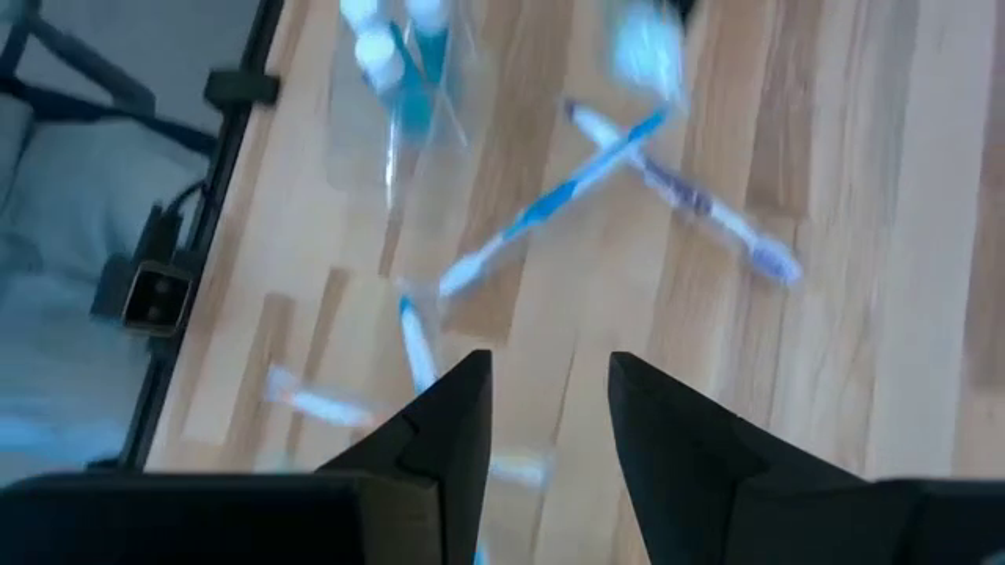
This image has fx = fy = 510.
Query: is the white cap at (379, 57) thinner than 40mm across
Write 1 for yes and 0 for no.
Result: 1
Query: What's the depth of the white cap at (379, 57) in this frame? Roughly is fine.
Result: 274mm
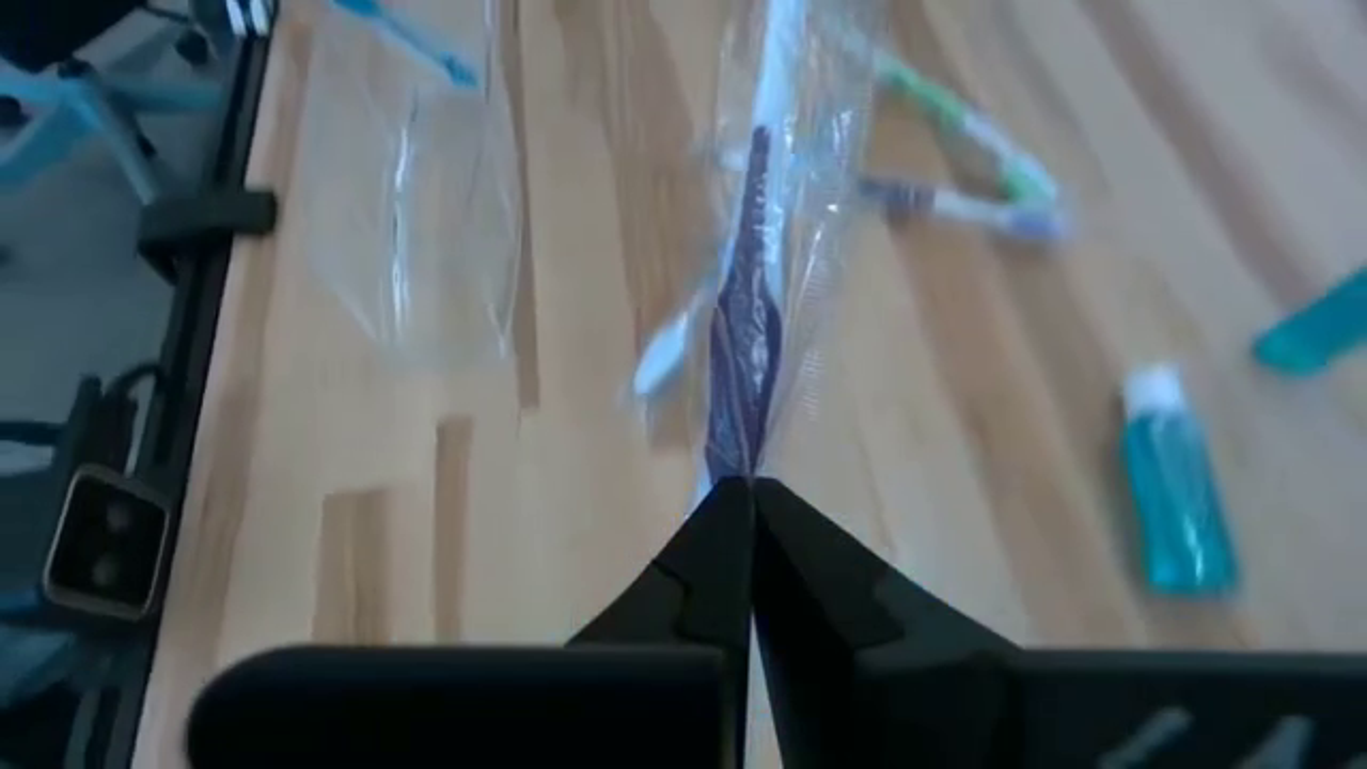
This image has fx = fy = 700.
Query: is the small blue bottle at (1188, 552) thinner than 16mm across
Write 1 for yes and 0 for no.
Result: 0
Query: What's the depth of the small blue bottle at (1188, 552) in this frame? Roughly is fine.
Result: 259mm
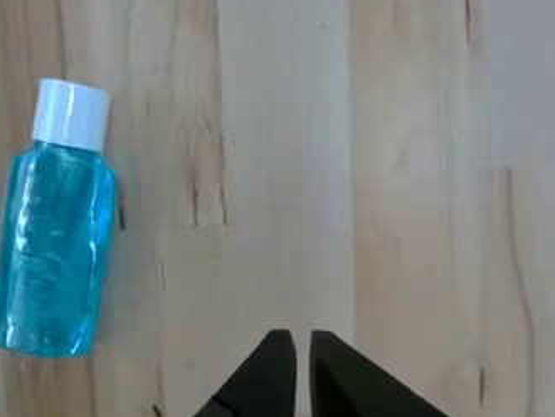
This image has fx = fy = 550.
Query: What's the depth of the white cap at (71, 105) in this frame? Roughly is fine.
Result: 171mm
